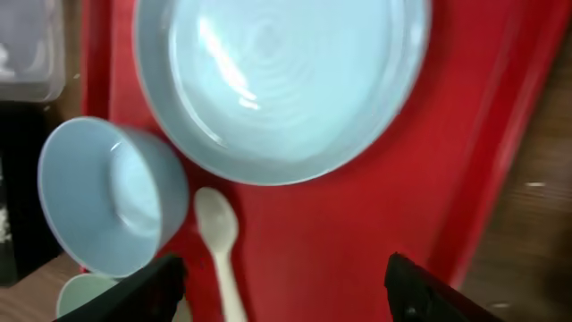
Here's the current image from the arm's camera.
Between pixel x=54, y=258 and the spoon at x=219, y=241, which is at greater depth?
I think pixel x=54, y=258.
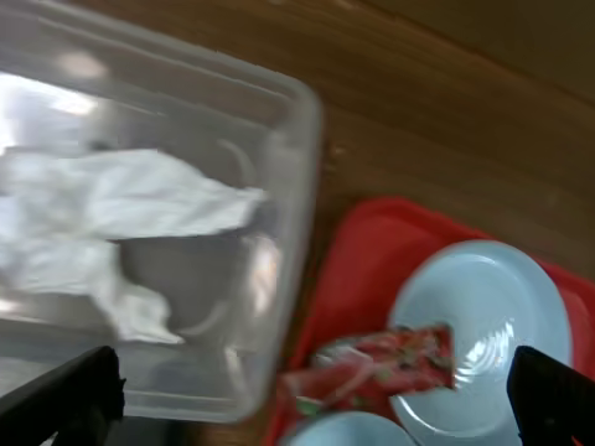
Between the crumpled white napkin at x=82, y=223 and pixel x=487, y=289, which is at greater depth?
I think pixel x=487, y=289.
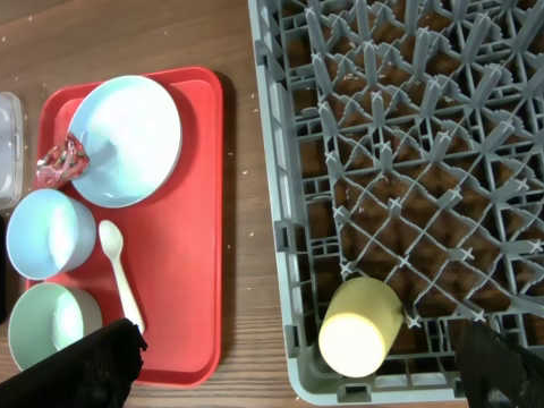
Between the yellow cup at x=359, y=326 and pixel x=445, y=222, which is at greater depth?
I think pixel x=445, y=222.
